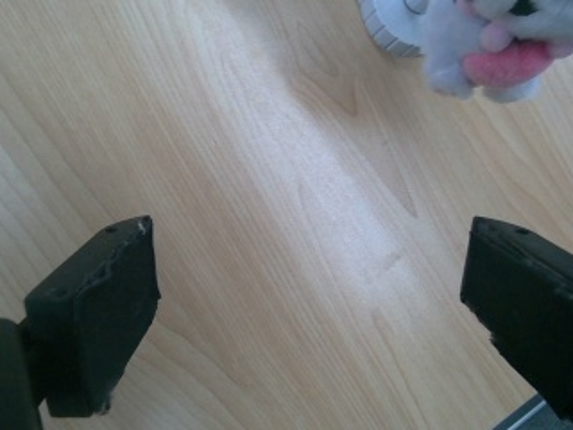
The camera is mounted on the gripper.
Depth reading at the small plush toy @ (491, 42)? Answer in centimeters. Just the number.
14.2
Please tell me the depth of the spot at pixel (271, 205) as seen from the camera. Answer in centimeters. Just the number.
22.5
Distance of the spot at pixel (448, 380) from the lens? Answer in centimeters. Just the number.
25.5
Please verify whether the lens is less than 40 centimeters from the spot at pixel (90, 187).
yes
